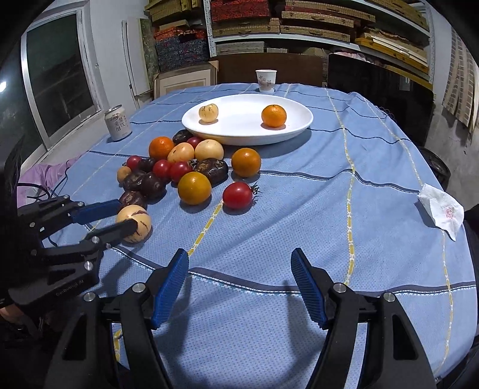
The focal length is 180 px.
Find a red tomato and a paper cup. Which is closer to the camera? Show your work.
Red tomato: pixel (178, 169), depth: about 22.7 cm
Paper cup: pixel (266, 77), depth: about 51.0 cm
Compare the depths: 22.7 < 51.0
Closer to the camera: red tomato
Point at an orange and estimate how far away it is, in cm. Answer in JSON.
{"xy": [273, 115], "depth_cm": 30.0}
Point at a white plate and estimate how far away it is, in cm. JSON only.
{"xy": [238, 124], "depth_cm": 34.3}
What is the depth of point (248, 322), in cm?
11.2
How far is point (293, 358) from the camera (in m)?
0.089
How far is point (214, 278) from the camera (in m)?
0.138
